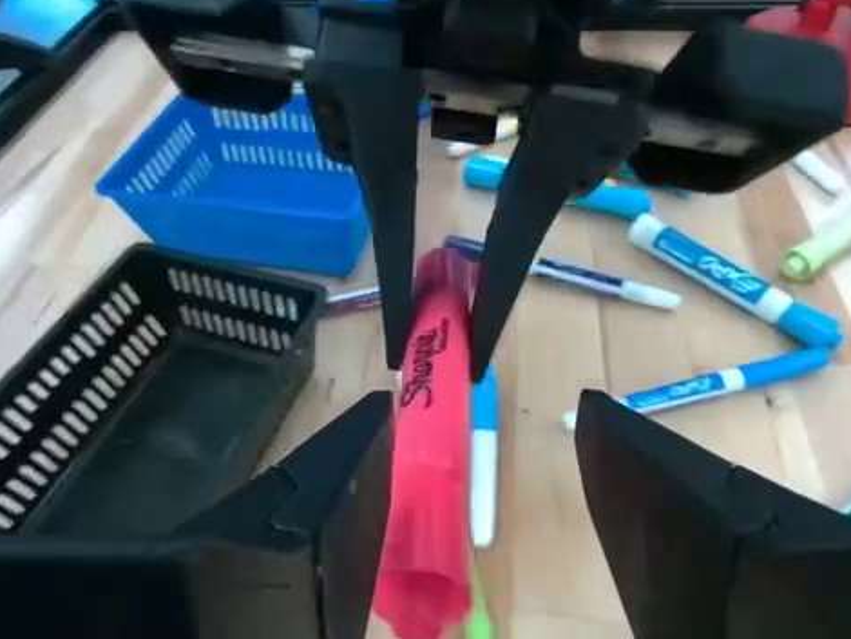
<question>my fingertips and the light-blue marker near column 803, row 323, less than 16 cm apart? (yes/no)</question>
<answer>No.</answer>
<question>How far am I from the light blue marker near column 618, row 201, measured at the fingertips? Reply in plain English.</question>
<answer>Something like 28.9 cm.</answer>
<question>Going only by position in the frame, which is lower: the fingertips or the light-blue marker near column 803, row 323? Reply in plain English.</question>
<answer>The fingertips are lower in the frame.</answer>
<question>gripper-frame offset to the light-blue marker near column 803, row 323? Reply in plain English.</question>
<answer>You'd move 17.3 cm right, 4.6 cm down and 17.7 cm forward.</answer>
